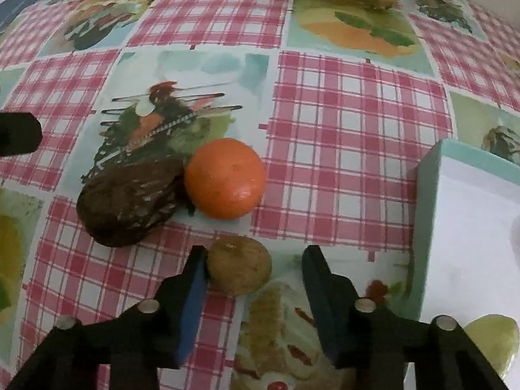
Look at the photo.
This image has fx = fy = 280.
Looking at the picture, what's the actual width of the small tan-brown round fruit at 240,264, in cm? About 2.6 cm.
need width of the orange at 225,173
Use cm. About 3.4 cm.
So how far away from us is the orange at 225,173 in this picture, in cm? About 11.4 cm.
